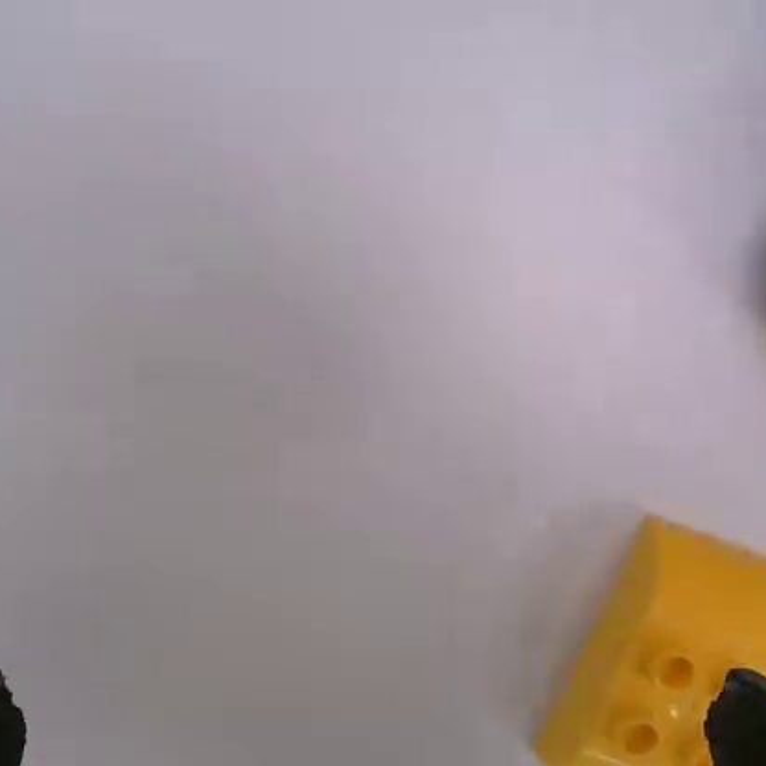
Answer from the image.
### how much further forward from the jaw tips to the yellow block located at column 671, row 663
3.9 centimeters ahead.

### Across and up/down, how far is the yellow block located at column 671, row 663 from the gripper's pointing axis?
The gripper should go 6.2 centimeters to the right and 2.8 centimeters down.

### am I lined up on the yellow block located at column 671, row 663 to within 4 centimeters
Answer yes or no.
no

